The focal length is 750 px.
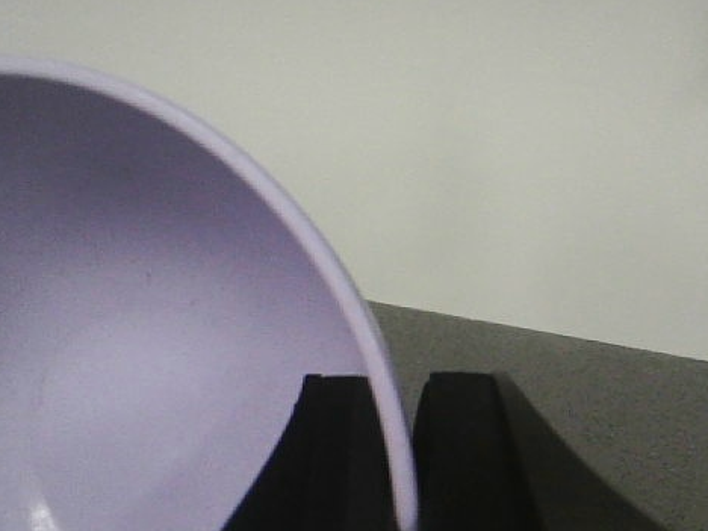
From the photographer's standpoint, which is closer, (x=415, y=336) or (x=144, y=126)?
(x=144, y=126)

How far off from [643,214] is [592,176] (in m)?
0.056

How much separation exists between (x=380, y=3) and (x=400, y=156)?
144 millimetres

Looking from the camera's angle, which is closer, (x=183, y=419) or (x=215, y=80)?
(x=183, y=419)

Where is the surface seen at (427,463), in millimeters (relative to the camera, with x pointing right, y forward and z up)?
(9, 95, -25)

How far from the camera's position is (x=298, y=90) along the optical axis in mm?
741

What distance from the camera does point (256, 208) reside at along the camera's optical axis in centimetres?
13.6

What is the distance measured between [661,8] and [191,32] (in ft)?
1.471

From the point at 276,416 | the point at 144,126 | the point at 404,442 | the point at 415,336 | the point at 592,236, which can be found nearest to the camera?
the point at 404,442

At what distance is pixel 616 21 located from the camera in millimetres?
593

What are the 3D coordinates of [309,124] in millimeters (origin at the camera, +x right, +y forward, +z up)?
(-44, 753, 142)

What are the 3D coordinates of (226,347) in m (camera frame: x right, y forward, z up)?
(-0.027, 0.162, -0.017)

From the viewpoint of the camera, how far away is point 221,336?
162 mm

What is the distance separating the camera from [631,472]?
0.570 m

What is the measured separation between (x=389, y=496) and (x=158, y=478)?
9.4 centimetres

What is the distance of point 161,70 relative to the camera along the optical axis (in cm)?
79.6

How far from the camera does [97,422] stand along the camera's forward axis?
0.173 meters

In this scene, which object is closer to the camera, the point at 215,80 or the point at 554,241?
the point at 554,241

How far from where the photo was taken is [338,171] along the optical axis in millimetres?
763

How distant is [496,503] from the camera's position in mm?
89

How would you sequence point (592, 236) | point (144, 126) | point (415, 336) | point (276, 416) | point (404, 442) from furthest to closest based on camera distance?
point (415, 336) > point (592, 236) > point (276, 416) > point (144, 126) > point (404, 442)

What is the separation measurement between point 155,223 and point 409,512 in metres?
0.087
